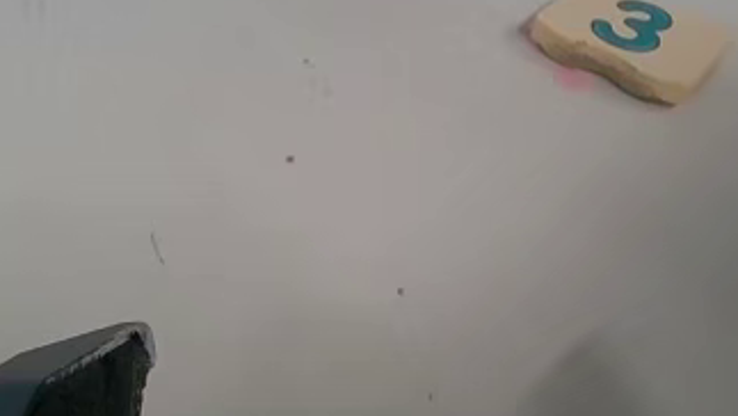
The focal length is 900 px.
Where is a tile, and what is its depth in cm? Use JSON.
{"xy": [611, 28], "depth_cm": 18.5}
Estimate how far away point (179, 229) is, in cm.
13.9
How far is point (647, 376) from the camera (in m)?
0.130
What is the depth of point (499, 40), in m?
0.184
